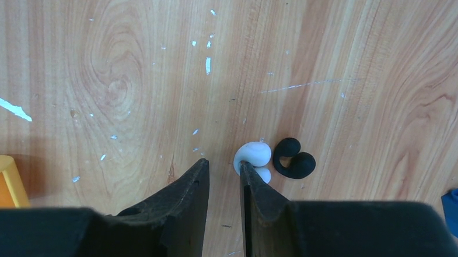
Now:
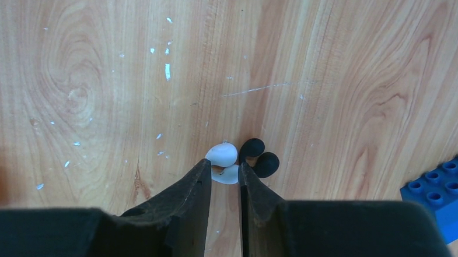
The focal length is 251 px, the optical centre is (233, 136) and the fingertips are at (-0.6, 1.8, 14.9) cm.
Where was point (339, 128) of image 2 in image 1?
[380, 129]
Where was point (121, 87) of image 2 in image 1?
[161, 80]
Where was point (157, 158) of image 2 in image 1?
[192, 154]
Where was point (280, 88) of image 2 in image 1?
[322, 86]
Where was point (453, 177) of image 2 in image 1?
out of view
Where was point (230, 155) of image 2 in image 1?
[264, 154]
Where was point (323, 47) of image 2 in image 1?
[368, 43]
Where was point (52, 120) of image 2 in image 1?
[91, 112]
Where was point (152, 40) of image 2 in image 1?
[194, 33]
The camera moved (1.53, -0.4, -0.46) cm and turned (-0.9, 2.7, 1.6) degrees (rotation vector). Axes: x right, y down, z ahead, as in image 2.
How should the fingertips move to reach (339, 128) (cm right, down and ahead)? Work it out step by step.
In image 1: (380, 129)
Lens distortion: small
Without the rotation = (380, 129) rotated by (0.9, -2.7, -1.6) degrees = (364, 121)
Disparity in x = 364 - 339 = 25 px
Pixels from centre = 364 - 233 = 131 px
Depth = (focal length * move right - pixels from centre * move ahead) / disparity = (251 * 1.53 - 131 * (-0.46)) / 25 = (384.03 - (-60.26)) / 25 = 444.29 / 25 = 17.8 cm
Right of the camera = (x - centre x) * depth / focal length = (339 - 233) * 17.8 / 251 = 7.5 cm
Down from the camera = (y - centre y) * depth / focal length = (128 - 136) * 17.8 / 251 = -0.6 cm
Offset = (right, down, depth) - fingertips = (7.5, -0.6, 17.8) - (-0.6, 1.8, 14.9) = (8.1, -2.4, 2.9) cm
Is that point where the fingertips would close? no
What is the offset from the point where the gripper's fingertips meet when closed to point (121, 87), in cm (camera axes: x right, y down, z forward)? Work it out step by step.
In image 1: (161, 80)
Lens distortion: small
Without the rotation = (161, 80) rotated by (0.9, -2.7, -1.6) degrees = (146, 77)
Disparity in x = 146 - 121 = 25 px
Pixels from centre = 146 - 233 = -87 px
Depth = (focal length * move right - pixels from centre * move ahead) / disparity = (251 * 1.53 - (-87) * (-0.46)) / 25 = (384.03 - 40.02) / 25 = 344.01 / 25 = 13.8 cm
Right of the camera = (x - centre x) * depth / focal length = (121 - 233) * 13.8 / 251 = -6.2 cm
Down from the camera = (y - centre y) * depth / focal length = (87 - 136) * 13.8 / 251 = -2.7 cm
Offset = (right, down, depth) - fingertips = (-6.2, -2.7, 13.8) - (-0.6, 1.8, 14.9) = (-5.6, -4.5, -1.1) cm
Is that point where the fingertips would close? no
